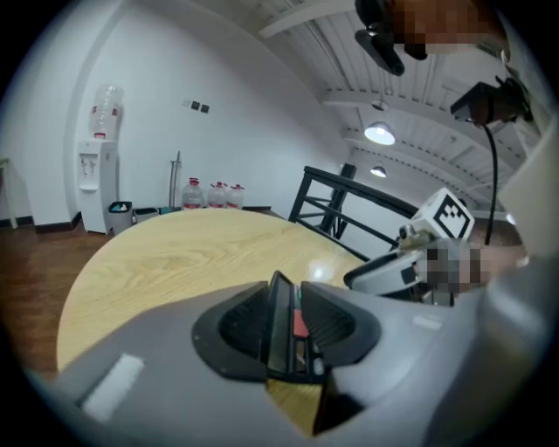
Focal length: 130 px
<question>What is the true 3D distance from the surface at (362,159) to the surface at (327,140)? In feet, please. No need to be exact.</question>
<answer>10</answer>
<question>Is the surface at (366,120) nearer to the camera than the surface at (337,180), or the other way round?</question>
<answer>surface at (337,180)</answer>
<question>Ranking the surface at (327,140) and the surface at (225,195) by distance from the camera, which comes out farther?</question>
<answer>surface at (327,140)</answer>
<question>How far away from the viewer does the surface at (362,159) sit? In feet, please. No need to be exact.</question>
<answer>17</answer>
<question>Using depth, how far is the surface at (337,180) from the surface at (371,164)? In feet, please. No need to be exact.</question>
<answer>19</answer>
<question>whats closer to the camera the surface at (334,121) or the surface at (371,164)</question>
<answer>surface at (334,121)</answer>
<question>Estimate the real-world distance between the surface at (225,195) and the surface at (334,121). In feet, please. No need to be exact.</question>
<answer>11</answer>
